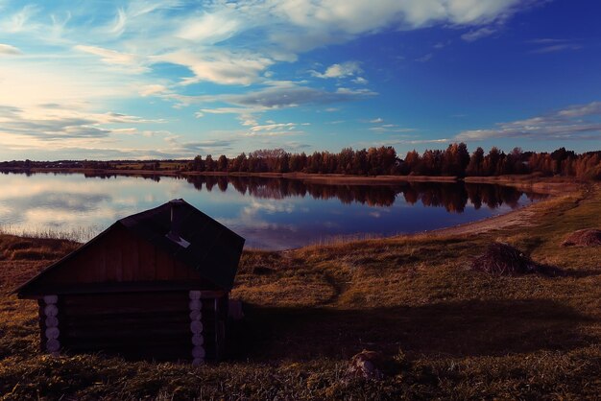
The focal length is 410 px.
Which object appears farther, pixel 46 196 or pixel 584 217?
pixel 46 196

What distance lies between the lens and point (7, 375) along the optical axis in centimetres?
631

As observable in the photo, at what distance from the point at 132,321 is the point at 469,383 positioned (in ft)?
26.2

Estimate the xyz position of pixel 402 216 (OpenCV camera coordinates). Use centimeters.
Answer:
(1352, 210, 5366)

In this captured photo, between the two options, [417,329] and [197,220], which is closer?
[417,329]

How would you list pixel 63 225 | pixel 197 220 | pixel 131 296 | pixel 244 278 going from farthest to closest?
pixel 63 225 > pixel 244 278 > pixel 197 220 > pixel 131 296

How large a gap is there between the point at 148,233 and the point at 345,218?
41.9 metres

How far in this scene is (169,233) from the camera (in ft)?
38.4

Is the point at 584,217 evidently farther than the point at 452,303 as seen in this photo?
Yes

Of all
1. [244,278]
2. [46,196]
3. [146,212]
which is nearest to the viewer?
[146,212]

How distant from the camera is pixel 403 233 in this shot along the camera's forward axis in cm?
4056

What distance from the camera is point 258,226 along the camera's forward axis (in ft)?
144

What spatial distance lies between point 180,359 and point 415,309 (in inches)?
315

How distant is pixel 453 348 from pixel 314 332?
3.94 metres

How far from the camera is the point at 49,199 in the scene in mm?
69375

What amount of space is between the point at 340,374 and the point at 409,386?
3.56 ft

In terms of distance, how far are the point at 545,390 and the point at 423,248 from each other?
19.5 m

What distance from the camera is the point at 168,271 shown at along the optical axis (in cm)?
1034

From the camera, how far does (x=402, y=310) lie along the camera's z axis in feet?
46.1

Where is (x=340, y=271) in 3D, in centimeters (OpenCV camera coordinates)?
(216, 388, 2198)

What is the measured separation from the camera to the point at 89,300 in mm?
10227

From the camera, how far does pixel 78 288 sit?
10.0 metres

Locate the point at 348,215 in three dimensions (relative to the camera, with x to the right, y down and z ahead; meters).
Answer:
(6.42, 1.97, 53.69)
